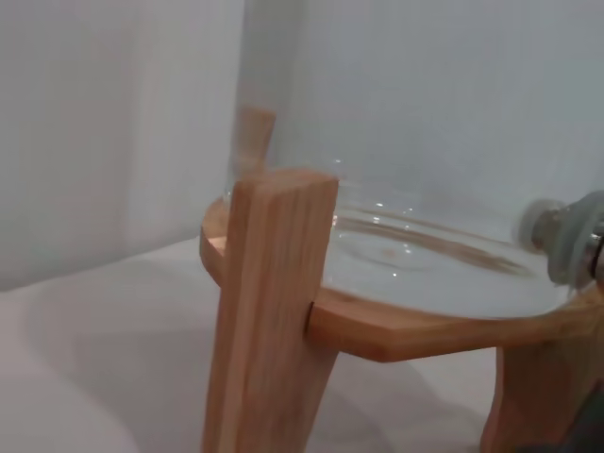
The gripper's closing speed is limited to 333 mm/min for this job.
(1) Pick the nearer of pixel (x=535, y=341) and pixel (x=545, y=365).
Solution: Pixel (x=535, y=341)
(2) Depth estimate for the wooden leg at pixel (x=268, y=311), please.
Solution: Around 6.4 inches
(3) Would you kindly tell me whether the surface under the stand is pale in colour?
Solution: Yes, it is pale.
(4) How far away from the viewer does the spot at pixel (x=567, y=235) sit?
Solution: Around 7.0 inches
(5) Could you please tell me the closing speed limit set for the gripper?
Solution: 333 mm/min
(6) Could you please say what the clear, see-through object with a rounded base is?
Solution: It is a clear container that looks like glass.
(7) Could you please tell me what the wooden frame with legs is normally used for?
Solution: It is normally used to hold a container up off the surface below.
